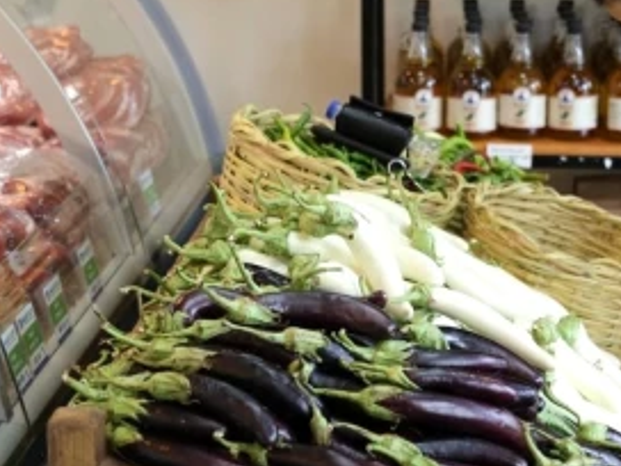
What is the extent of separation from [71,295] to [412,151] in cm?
77

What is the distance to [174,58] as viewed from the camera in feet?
12.1

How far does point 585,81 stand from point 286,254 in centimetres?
213

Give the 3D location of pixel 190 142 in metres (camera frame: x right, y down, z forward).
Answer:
(-0.27, -0.21, 3.65)

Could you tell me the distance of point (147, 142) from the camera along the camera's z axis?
3.30 metres

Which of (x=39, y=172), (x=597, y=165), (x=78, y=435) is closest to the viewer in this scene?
(x=78, y=435)

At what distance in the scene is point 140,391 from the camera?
6.76 ft

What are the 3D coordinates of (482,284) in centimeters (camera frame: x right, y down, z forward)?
(27, 8, 244)

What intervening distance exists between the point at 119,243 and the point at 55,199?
0.22 metres

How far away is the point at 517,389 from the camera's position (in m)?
2.11

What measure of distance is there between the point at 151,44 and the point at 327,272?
1472 mm

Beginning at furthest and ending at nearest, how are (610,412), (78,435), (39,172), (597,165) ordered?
(597,165) > (39,172) > (610,412) > (78,435)

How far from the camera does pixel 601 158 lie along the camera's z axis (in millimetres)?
4183

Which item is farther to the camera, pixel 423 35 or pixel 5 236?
pixel 423 35

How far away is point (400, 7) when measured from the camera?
4.67m

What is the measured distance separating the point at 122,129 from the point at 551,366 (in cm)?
123

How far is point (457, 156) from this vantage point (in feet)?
10.3

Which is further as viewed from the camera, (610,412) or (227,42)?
(227,42)

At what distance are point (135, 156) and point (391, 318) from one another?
1114 millimetres

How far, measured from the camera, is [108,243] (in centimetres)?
290

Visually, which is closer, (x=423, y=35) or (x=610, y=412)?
(x=610, y=412)

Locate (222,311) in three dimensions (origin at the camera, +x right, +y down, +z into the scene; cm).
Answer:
(-12, 11, 217)

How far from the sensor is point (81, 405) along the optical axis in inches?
78.4
